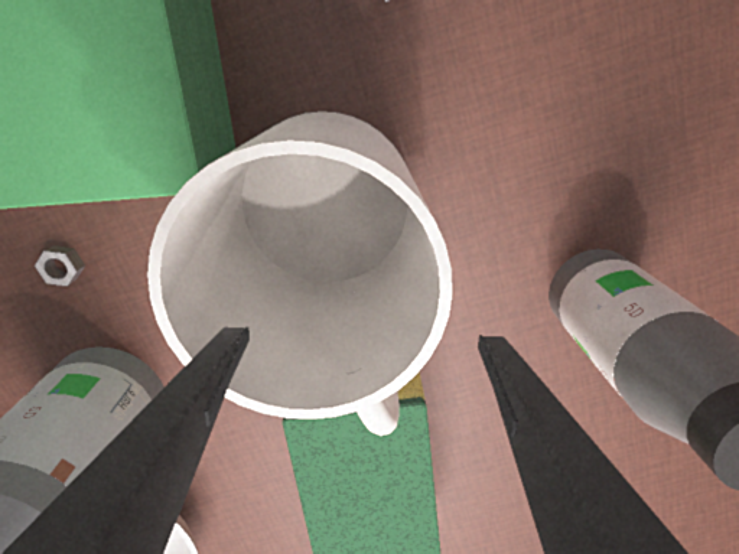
I want to know the distance between the gripper fingertips and the bottle located at (x=65, y=429).
[A] 0.22 m [B] 0.14 m [C] 0.06 m [D] 0.09 m
B
What about the mug, within 0.2 m of the jaw tips?
[A] Yes [B] No
A
The nut is how far from the camera?
[A] 0.96 m [B] 0.12 m [C] 0.23 m [D] 0.47 m
C
Tell me whether the hand should shift up or down, as the wrist camera sees it, to point at the point at (x=726, y=518).
[A] up [B] down
B
How long is a straight line from the fingertips to the box located at (x=107, y=98)?
[A] 0.11 m [B] 0.04 m [C] 0.06 m
A
